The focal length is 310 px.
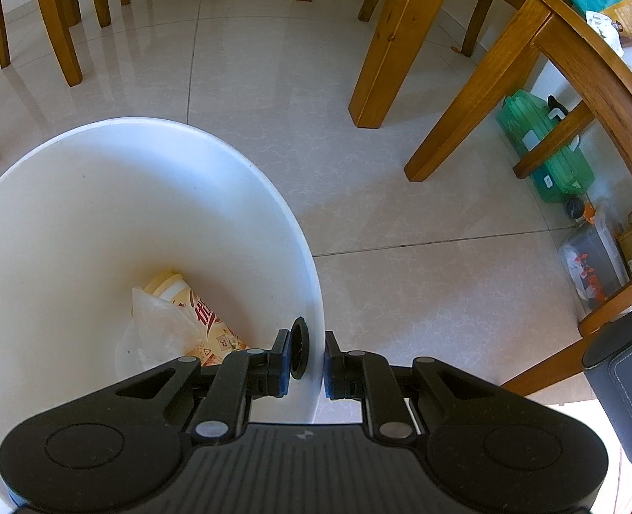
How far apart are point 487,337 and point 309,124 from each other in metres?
0.51

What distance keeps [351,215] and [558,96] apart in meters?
0.97

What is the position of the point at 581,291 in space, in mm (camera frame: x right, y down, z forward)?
(739, 83, 618)

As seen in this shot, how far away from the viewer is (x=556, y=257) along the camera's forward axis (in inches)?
25.58

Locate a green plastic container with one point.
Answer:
(568, 166)

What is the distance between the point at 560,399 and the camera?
0.48 m

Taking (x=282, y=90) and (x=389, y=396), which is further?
(x=282, y=90)

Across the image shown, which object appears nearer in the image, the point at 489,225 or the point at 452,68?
the point at 489,225

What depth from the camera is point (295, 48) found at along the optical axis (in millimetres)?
663

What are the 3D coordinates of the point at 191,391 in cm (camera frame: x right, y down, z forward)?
(-3.3, 3.5, 7.0)

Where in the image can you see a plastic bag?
(181,318)

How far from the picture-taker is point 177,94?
1.643 feet

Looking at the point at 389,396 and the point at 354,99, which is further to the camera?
the point at 354,99

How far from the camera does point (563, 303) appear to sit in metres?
0.59

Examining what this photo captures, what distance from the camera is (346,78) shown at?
655mm

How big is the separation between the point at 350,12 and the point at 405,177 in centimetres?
83.3

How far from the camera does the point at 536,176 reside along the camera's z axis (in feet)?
2.28

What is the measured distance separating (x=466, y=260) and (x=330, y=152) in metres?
0.32

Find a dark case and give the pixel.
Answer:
(621, 381)

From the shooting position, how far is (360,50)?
74.7cm
